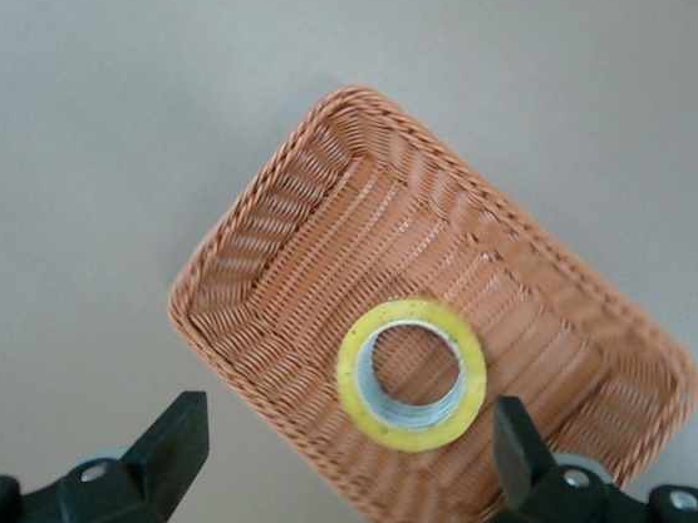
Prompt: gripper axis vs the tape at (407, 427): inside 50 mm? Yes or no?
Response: no

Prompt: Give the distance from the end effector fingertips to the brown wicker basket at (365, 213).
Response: 10.5 in

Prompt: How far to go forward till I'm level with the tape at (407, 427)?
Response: 7.6 in

